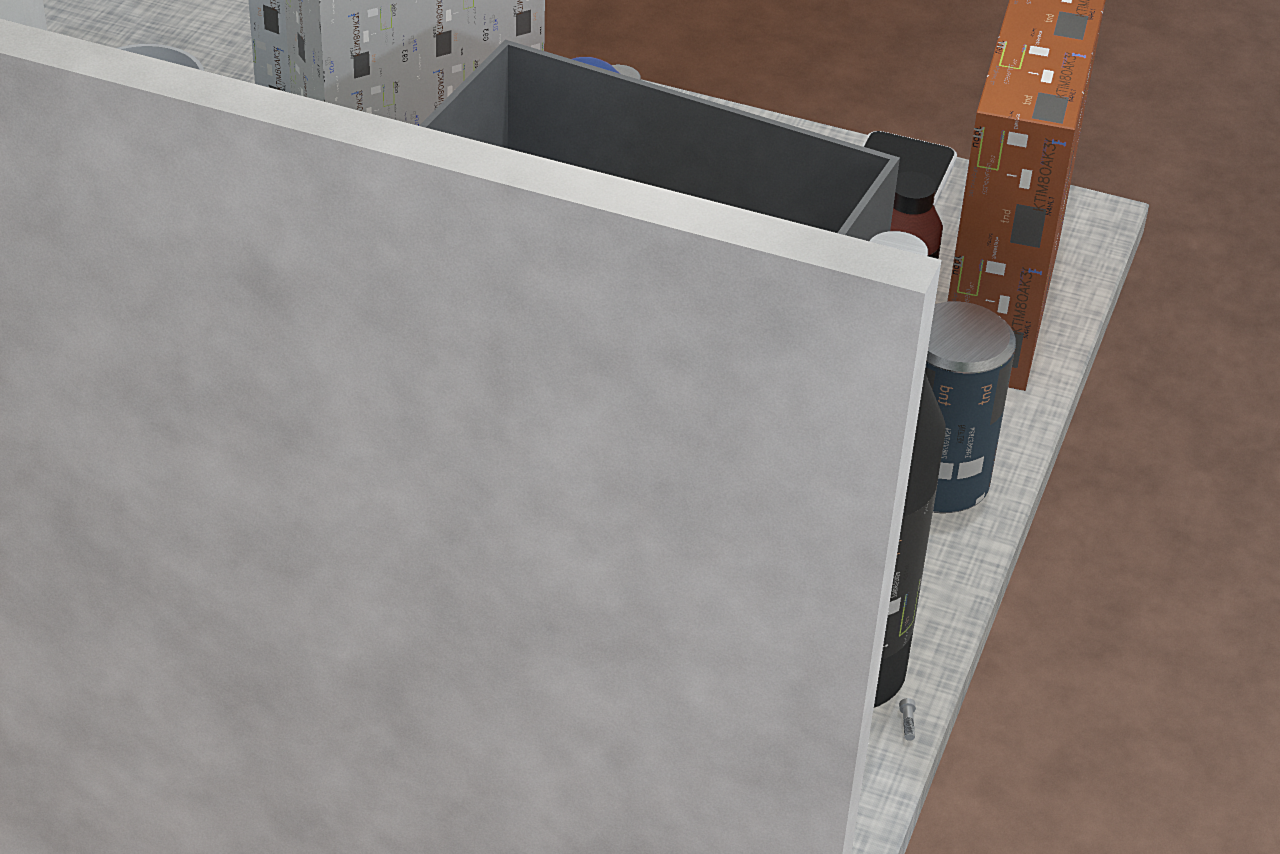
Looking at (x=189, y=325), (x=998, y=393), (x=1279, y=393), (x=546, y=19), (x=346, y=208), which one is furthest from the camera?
(x=546, y=19)

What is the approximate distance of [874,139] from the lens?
1.804 metres

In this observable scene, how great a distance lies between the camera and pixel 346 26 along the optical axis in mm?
1564

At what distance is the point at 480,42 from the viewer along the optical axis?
162.6cm

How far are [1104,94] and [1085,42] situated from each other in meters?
1.722

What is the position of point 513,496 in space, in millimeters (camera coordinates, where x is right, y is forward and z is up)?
(-49, 940, -27)

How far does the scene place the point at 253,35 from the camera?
5.721 feet

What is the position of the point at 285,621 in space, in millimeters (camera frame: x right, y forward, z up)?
(-151, 1039, -83)

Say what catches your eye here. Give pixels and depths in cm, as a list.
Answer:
- box [1024,164]: 149.3 cm

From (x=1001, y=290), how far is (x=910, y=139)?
0.280 meters

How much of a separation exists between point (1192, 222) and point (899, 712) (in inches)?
69.27

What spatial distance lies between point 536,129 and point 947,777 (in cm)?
101.7

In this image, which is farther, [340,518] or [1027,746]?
[1027,746]

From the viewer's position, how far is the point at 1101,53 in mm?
3295

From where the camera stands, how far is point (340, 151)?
0.863 m

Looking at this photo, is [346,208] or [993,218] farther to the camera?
[993,218]

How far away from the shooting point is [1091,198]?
5.814 ft

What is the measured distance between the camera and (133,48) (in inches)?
68.35
